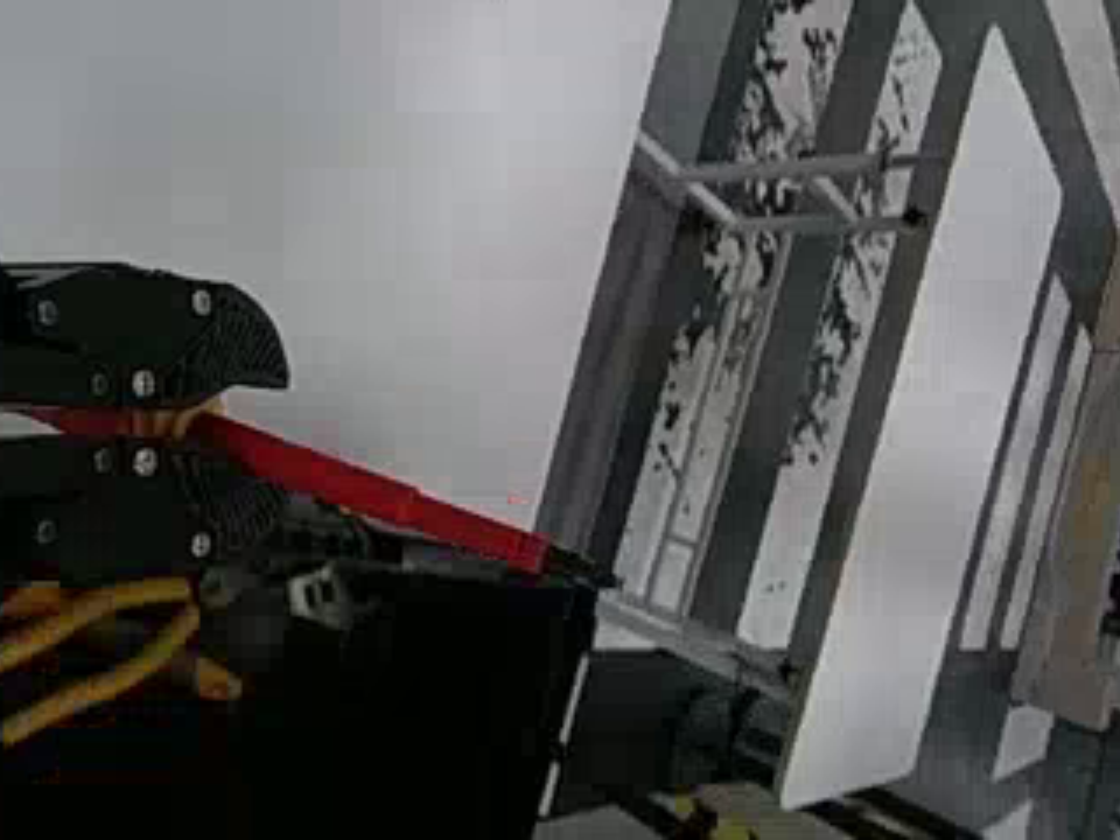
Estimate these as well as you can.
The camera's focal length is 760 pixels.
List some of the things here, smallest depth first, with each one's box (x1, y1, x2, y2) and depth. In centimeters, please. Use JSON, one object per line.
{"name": "white panel", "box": [780, 32, 1060, 808], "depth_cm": 121.9}
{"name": "white metal frame", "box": [630, 130, 938, 606], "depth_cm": 172.5}
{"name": "white panel", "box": [738, 4, 942, 651], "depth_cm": 257.3}
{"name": "white panel", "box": [959, 276, 1071, 651], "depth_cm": 442.3}
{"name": "white panel", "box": [1001, 329, 1092, 651], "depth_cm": 505.5}
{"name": "white panel", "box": [990, 707, 1054, 780], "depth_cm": 596.5}

